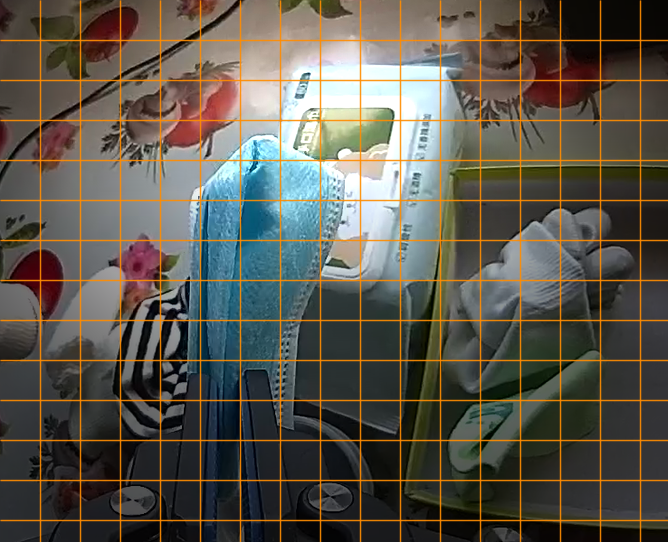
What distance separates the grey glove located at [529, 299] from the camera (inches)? 8.3
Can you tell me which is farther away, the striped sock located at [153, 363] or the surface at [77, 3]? surface at [77, 3]
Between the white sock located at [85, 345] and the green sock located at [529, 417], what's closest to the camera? green sock
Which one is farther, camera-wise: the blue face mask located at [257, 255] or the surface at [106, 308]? surface at [106, 308]
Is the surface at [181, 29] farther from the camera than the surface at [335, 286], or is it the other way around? surface at [181, 29]
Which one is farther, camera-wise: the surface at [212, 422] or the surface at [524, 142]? surface at [524, 142]
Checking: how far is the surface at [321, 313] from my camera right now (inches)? 9.5
